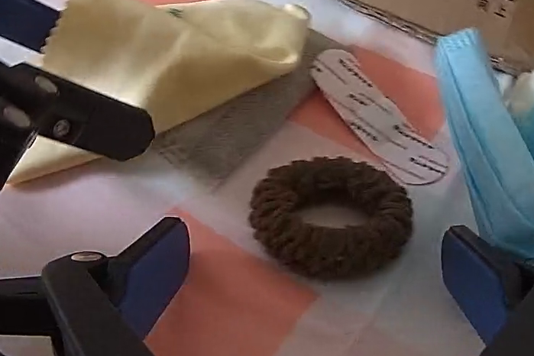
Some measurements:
Q1. Which should a helper touch first if told to work through the objects from right to left in this photo, the blue face mask or the brown scrunchie?
A1. The blue face mask.

Q2. From the camera's viewpoint, on which side of the brown scrunchie is the blue face mask located: left or right?
A2. Right.

